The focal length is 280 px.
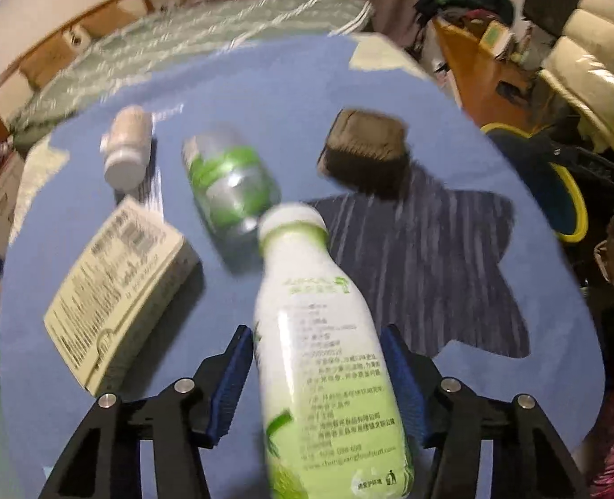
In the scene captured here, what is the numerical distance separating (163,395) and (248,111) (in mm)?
262

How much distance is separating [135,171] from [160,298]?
0.124m

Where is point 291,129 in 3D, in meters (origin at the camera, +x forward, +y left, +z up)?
(0.235, 0.014, 0.110)

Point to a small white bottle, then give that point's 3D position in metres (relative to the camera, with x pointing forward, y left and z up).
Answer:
(125, 149), at (0.187, 0.155, 0.087)

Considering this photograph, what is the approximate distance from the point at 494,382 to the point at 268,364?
0.149 meters

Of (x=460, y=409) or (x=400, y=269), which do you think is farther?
(x=400, y=269)

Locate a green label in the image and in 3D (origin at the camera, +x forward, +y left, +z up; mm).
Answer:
(219, 166), at (153, 52, 50)

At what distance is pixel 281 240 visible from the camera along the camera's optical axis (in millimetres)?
130

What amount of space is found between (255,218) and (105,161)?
0.511 feet

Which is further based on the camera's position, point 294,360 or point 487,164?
point 487,164

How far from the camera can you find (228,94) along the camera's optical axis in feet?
0.886

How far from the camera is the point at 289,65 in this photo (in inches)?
11.57

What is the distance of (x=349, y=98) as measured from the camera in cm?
26.0

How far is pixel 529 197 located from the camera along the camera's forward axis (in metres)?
0.206

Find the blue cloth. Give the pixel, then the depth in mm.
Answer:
(270, 83), 276 mm

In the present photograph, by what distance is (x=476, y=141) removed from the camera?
23.9 cm

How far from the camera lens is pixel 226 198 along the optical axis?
5.90 inches

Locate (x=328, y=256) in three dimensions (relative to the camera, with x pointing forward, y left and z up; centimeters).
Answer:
(12.8, -1.0, -0.3)

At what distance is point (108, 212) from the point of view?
20.0 centimetres

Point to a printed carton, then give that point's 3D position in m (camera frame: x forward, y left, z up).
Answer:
[120,293], at (0.130, 0.108, -0.023)

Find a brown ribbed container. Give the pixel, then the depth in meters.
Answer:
(367, 149), 0.182 meters

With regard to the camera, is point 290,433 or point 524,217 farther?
point 524,217
